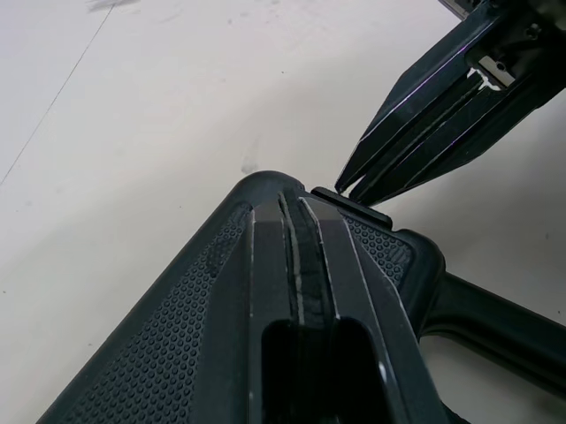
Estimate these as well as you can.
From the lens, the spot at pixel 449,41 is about 10 cm away.
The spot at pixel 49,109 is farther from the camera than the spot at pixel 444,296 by 11 cm.
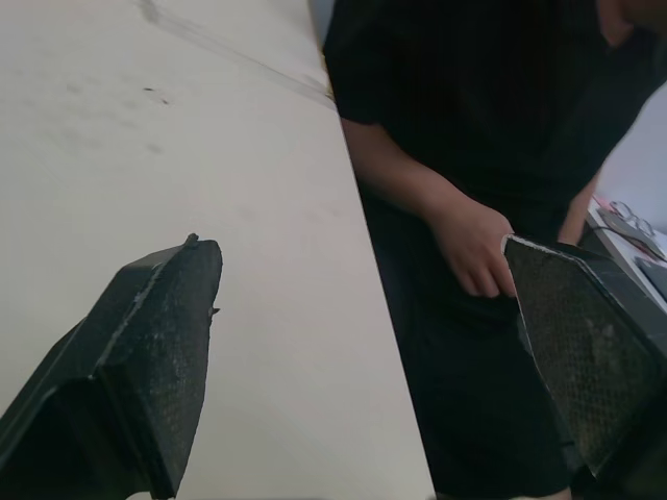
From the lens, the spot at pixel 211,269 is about 10 cm away.
